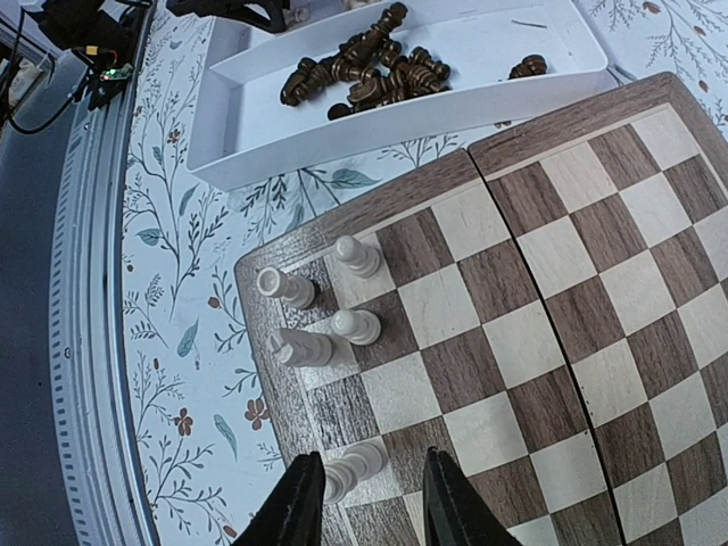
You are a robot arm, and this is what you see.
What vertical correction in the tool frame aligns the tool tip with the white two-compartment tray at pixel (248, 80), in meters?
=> The up/down move of the end effector in its own frame that lines it up with the white two-compartment tray at pixel (248, 80) is 0.108 meters up.
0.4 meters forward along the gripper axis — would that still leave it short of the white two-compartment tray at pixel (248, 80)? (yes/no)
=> No
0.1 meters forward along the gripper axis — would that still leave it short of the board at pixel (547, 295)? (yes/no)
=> No
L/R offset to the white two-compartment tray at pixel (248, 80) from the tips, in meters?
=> For the white two-compartment tray at pixel (248, 80): 0.095 meters left.
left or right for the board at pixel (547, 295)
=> From what I can see, right.
